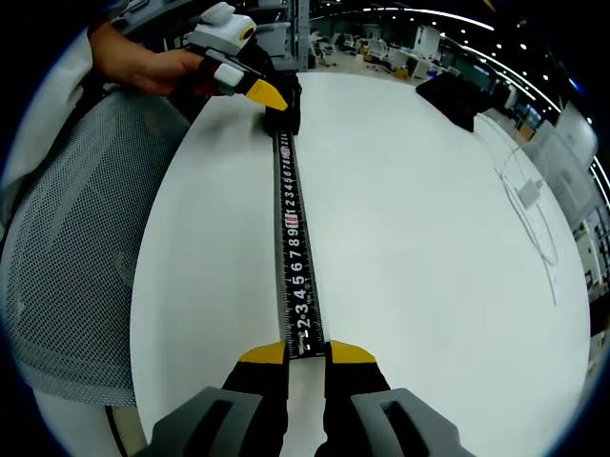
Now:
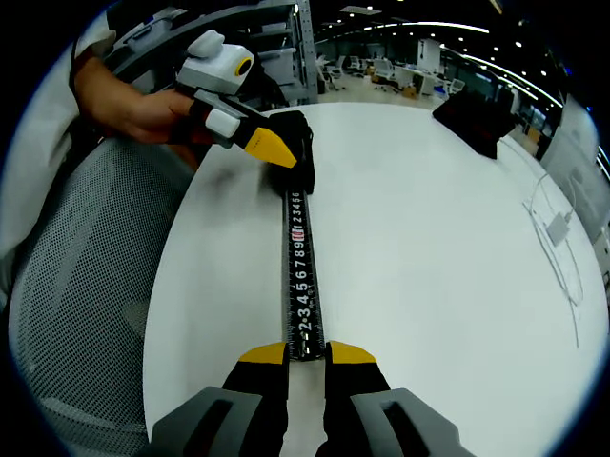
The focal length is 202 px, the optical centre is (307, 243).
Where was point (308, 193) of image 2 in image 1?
[294, 134]
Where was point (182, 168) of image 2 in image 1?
[180, 120]
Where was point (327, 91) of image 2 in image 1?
[317, 66]
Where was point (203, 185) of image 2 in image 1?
[201, 130]
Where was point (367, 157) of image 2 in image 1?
[348, 115]
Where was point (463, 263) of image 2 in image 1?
[431, 197]
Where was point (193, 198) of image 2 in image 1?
[191, 141]
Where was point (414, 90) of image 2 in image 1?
[406, 73]
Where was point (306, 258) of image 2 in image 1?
[293, 172]
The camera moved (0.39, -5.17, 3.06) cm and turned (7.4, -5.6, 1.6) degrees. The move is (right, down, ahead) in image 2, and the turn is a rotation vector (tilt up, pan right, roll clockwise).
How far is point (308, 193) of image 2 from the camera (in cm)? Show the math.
Same point in image 1: (294, 134)
Lens distortion: too large to triangulate
Estimated depth ≈ 21.9 cm
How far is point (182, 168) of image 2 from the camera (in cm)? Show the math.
Same point in image 1: (180, 120)
Lens distortion: too large to triangulate
Estimated depth ≈ 28.0 cm
